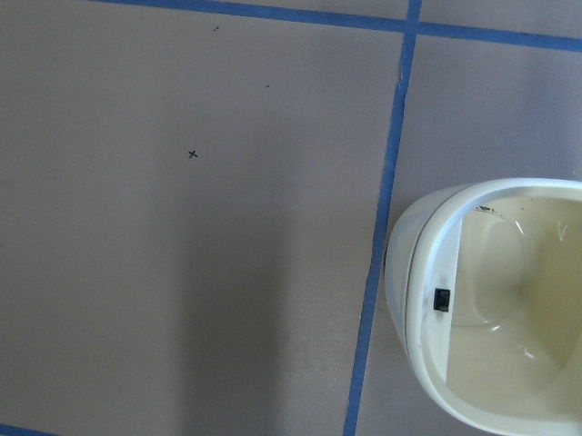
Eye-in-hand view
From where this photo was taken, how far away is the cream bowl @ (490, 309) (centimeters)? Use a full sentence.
From the lens, the cream bowl @ (490, 309) is about 34.3cm away.
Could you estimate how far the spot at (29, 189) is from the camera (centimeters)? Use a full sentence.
The image puts the spot at (29, 189) at a depth of 37.4cm.
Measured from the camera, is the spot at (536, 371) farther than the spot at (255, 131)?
nope
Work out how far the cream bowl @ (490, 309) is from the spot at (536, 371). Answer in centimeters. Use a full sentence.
The 3D distance between the cream bowl @ (490, 309) and the spot at (536, 371) comes to 6.2cm.
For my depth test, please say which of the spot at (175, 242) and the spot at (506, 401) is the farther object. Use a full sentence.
Comparing the spot at (506, 401) and the spot at (175, 242), the more distant object is the spot at (175, 242).
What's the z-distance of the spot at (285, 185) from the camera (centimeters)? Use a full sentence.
The distance between the lens and the spot at (285, 185) is 35.5cm.
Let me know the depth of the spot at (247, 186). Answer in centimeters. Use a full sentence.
From the lens, the spot at (247, 186) is about 35.8cm away.
